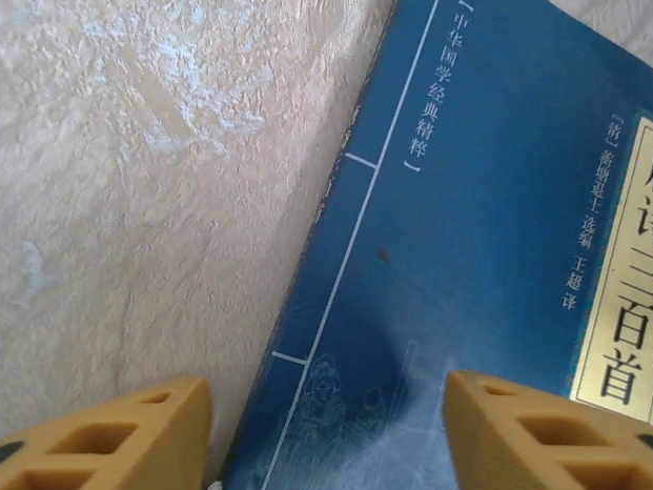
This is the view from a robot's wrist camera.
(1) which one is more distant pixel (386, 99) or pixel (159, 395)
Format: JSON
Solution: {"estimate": "pixel (386, 99)"}
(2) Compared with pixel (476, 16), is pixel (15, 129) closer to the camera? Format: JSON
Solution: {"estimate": true}
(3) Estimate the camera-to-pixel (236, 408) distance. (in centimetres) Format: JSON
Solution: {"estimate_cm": 9.7}
